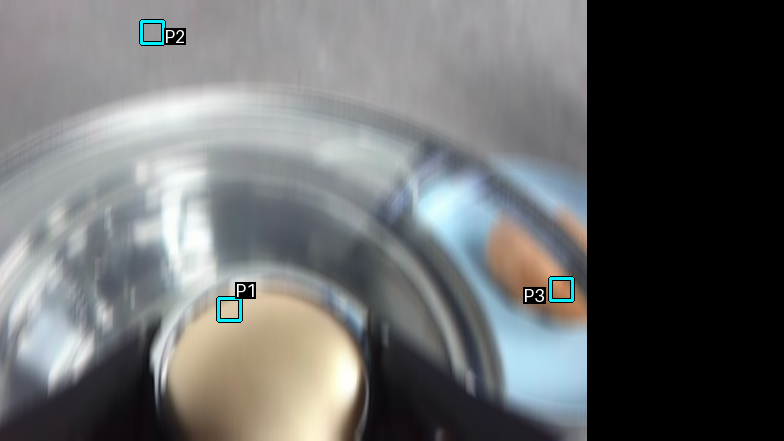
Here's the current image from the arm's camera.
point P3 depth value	0.397 meters
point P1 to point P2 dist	0.534 meters
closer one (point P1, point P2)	point P1
